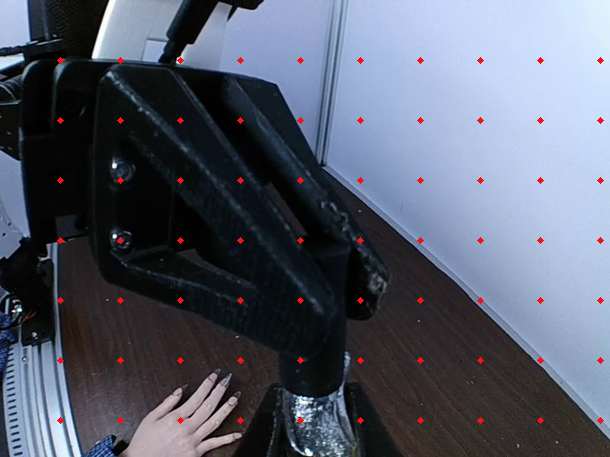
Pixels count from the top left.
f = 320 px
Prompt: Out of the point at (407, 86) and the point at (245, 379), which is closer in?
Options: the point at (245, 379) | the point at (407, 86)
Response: the point at (245, 379)

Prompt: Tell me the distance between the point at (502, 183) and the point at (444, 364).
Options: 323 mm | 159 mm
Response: 323 mm

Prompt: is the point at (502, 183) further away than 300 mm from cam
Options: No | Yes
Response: Yes

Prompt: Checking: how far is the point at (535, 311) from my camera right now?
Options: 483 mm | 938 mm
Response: 483 mm

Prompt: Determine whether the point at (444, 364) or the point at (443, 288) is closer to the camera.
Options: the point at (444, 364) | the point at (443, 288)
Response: the point at (444, 364)

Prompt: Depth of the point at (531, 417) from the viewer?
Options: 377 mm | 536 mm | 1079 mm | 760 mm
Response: 377 mm

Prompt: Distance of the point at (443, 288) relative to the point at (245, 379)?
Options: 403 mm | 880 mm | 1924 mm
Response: 403 mm

